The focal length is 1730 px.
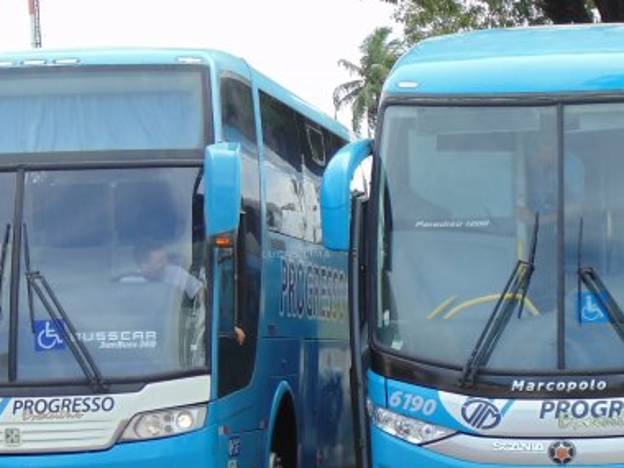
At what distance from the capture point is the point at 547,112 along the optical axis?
35.5 feet

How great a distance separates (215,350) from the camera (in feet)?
34.9

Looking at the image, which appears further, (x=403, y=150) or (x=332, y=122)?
(x=332, y=122)

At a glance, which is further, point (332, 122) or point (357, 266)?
point (332, 122)

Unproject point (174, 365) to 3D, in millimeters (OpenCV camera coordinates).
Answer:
(-832, 797, 10468)

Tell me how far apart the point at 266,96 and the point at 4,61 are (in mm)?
2441

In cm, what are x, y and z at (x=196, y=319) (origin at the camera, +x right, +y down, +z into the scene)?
(-71, 52, 1059)

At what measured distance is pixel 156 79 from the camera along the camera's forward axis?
1114 cm

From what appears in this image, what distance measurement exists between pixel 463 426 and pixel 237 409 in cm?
165

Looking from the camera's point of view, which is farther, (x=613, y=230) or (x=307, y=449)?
(x=307, y=449)

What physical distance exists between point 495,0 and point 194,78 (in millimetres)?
10914

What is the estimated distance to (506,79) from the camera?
11.0 metres

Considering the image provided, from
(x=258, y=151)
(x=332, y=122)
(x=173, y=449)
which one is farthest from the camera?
(x=332, y=122)

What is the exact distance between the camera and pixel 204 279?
1067cm

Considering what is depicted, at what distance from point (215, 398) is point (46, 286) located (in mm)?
1243

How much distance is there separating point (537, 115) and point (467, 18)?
524 inches

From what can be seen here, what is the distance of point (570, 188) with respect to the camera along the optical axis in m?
10.6

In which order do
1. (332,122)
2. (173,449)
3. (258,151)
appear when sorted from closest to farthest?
(173,449)
(258,151)
(332,122)

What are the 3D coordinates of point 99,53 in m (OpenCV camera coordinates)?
(-1.40, -1.19, 11.37)

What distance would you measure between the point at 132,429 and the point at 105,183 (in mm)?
1566

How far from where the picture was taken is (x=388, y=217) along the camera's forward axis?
10929mm

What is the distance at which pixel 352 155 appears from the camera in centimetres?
1098

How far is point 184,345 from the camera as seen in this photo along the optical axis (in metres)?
10.5
